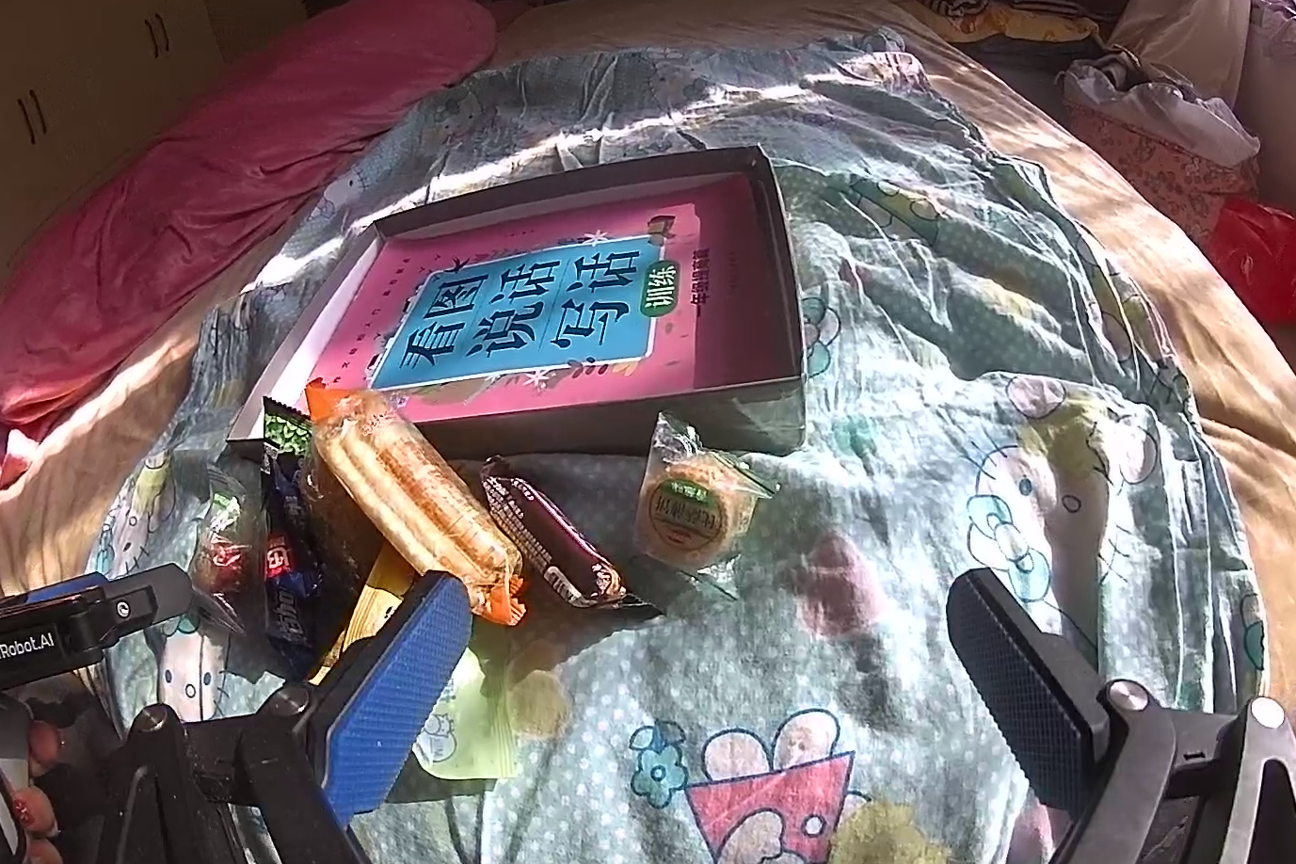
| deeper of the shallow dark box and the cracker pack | The shallow dark box. |
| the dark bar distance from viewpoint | 18.7 cm. |
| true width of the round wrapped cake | 4.0 cm. |
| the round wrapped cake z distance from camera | 19.2 cm. |
